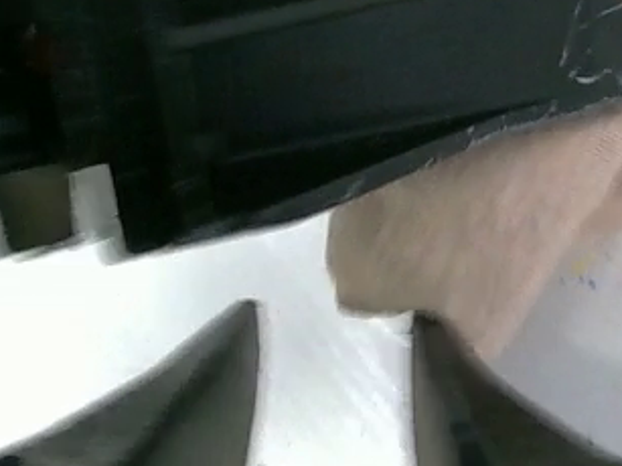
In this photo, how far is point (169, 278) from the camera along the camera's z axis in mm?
227

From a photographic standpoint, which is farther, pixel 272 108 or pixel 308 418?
pixel 308 418

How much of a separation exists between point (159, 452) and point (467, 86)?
0.202 feet

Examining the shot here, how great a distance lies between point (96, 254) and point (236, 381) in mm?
140

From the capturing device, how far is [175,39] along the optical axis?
0.083 metres

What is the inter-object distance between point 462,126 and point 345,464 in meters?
0.111

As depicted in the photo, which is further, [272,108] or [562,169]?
[562,169]

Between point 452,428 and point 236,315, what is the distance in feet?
0.190

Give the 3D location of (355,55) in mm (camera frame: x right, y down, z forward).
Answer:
(6, -22, 97)

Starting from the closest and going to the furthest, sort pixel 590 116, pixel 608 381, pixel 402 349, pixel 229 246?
1. pixel 590 116
2. pixel 608 381
3. pixel 402 349
4. pixel 229 246

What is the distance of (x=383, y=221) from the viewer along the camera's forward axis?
131mm

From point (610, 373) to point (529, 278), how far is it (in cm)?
2.8

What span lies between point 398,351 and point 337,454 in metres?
0.033

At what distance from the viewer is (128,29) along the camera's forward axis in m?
0.079

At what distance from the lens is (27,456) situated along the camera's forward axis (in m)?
0.081

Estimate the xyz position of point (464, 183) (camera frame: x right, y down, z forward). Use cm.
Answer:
(2.5, -0.8, 12.7)

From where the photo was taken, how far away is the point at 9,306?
281 millimetres

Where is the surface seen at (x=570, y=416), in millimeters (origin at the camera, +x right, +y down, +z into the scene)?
(51, 36, 155)

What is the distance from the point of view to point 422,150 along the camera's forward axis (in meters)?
0.105

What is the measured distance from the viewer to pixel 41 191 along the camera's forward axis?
79 millimetres

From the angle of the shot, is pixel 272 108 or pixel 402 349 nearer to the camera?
pixel 272 108

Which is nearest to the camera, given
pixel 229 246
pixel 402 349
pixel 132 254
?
pixel 132 254

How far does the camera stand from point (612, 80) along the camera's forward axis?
0.386 ft
